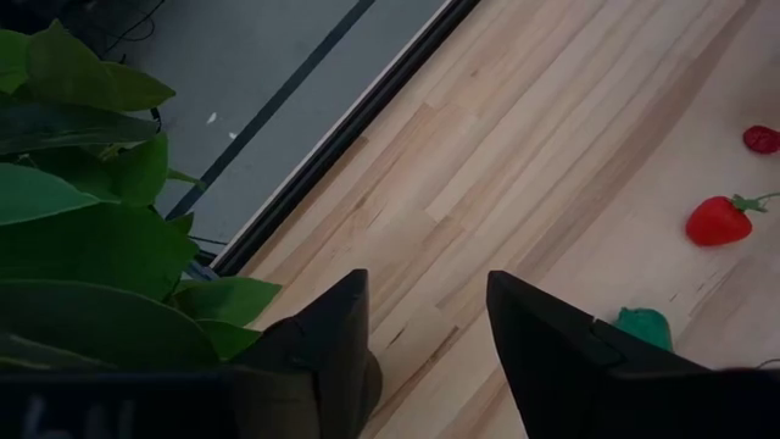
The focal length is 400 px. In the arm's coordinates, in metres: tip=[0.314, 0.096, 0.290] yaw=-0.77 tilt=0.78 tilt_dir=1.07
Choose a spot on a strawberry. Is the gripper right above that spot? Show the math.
Strawberry: pixel (719, 226)
Spot straight below the gripper: (484, 358)
Error right in the image ≈ 0.206 m
Error up in the image ≈ 0.098 m
Image right, in the arm's axes = (cos(yaw), sin(yaw)) = (cos(-0.77), sin(-0.77)) = (0.718, -0.696)
Image up, in the arm's axes = (-sin(yaw), cos(yaw)) = (0.696, 0.718)
Move = error right × image right + error up × image up = 0.206 × (0.718, -0.696) + 0.098 × (0.696, 0.718) = (0.216, -0.073) m
Goal = tip + move = (0.314, 0.096) + (0.216, -0.073) = (0.530, 0.023) m
Length of the move = √(0.216² + (-0.073)²) = 0.228 m
Lined up (within 0.02 m)? 0.228 ≥ 0.02, so no
